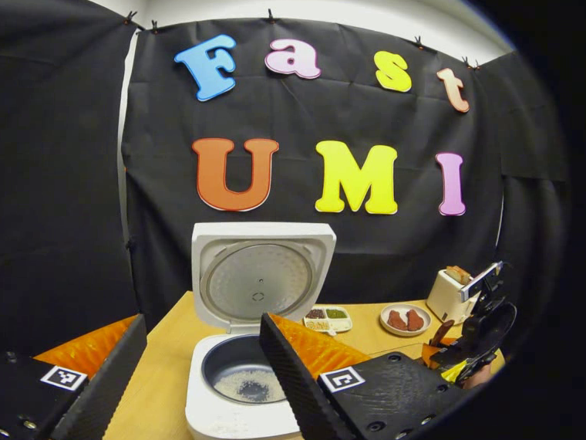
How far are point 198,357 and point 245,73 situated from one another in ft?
3.30

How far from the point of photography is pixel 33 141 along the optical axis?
1.163ft

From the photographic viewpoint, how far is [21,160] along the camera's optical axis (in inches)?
12.88

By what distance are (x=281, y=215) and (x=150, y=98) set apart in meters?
0.73

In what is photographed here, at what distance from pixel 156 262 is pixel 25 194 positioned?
0.58m

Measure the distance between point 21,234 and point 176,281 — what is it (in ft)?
2.07

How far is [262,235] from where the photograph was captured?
0.34m

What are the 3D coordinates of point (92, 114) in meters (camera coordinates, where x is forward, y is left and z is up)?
(0.548, 0.642, 0.418)

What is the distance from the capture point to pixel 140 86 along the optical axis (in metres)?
0.71

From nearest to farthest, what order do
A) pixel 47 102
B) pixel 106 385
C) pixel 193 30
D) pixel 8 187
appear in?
pixel 106 385 → pixel 8 187 → pixel 47 102 → pixel 193 30

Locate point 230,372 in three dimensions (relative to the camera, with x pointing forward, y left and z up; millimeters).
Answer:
(374, 89, -328)

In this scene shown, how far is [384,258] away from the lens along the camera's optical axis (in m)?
0.94

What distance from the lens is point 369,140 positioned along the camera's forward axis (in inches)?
34.61

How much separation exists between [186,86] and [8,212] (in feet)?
2.68

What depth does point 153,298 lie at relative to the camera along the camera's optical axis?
0.87m

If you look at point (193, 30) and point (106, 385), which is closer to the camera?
point (106, 385)

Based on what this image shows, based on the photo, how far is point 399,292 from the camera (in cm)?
94.8

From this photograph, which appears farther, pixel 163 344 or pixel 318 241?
pixel 163 344

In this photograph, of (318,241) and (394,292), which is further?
(394,292)

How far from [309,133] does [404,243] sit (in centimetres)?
60.8

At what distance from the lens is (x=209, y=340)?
0.38m

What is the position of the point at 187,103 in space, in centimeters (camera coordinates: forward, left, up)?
(77.5, 36.7, 50.7)

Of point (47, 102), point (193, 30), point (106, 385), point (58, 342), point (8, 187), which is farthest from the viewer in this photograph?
point (193, 30)
